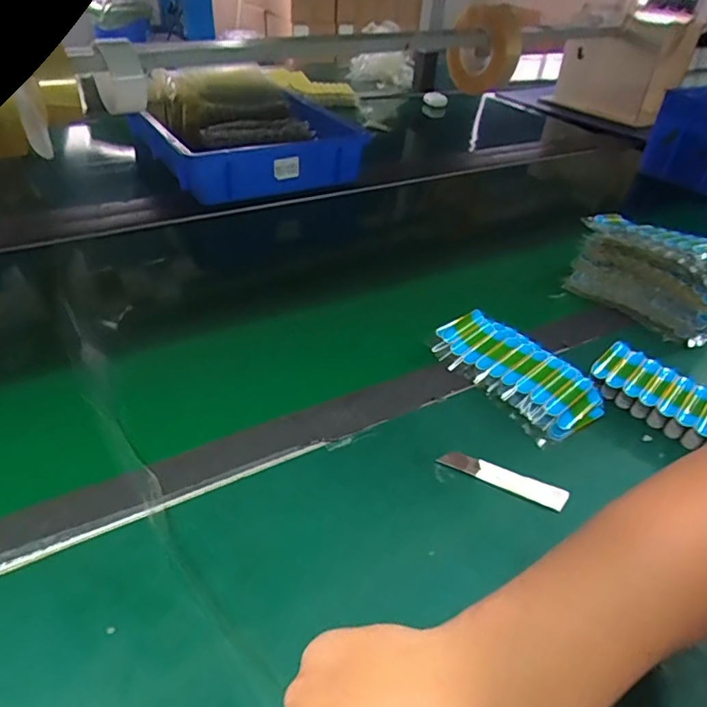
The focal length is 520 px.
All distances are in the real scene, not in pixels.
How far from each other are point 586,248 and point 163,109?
703 mm

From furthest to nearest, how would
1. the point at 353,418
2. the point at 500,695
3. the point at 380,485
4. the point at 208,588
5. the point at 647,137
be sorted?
1. the point at 647,137
2. the point at 353,418
3. the point at 380,485
4. the point at 208,588
5. the point at 500,695

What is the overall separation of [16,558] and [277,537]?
0.17 m

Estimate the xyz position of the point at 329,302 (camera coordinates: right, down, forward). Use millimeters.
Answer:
(-44, -94, 973)

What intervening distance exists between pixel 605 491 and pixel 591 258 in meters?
0.33

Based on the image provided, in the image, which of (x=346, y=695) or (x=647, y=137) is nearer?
(x=346, y=695)

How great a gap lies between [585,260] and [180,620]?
58.4cm

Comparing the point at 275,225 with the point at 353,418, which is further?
the point at 275,225

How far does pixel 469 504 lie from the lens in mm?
402

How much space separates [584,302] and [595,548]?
1.510 ft

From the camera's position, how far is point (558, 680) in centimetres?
20.2

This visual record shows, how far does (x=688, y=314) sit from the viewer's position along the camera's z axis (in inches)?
22.42

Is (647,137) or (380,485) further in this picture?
(647,137)

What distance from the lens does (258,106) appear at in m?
0.92

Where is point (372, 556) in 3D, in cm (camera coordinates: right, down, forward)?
(1.3, 13.9, 36.1)

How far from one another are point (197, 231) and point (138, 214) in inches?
3.64

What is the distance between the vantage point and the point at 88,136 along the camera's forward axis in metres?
1.09

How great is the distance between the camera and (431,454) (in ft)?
1.43

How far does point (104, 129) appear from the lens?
1.09 meters

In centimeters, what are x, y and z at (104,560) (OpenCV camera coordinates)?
(-16.2, 13.5, 34.1)

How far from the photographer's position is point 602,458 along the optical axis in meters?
0.45

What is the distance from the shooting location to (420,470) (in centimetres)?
42.2

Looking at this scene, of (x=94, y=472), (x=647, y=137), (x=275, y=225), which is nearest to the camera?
(x=94, y=472)
